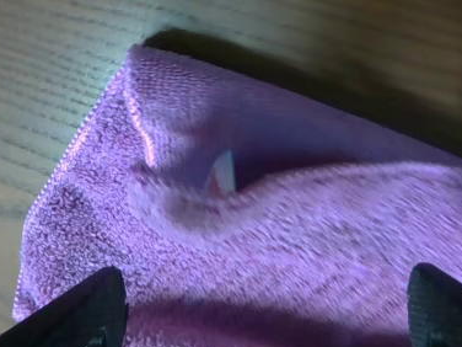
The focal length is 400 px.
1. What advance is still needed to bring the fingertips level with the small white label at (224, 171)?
About 5.1cm.
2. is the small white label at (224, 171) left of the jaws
Yes.
